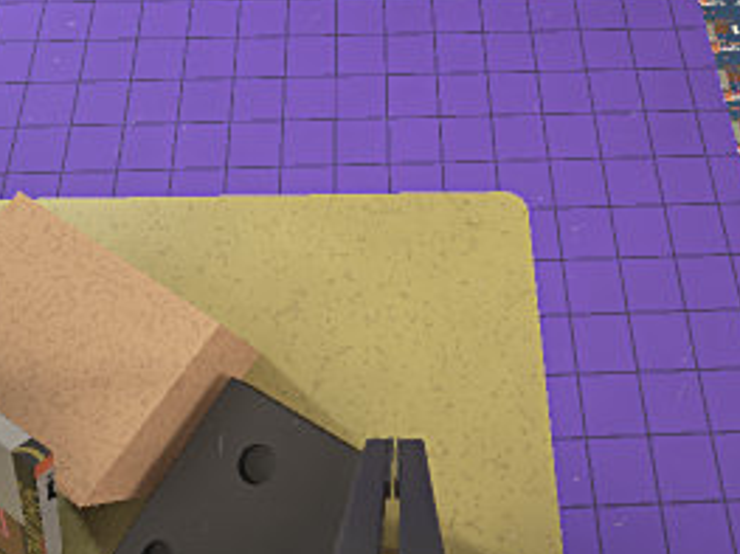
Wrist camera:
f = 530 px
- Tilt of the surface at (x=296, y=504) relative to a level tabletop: 0°
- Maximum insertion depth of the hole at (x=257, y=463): 1 cm
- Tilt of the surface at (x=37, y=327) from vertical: 90°
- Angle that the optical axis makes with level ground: 71°
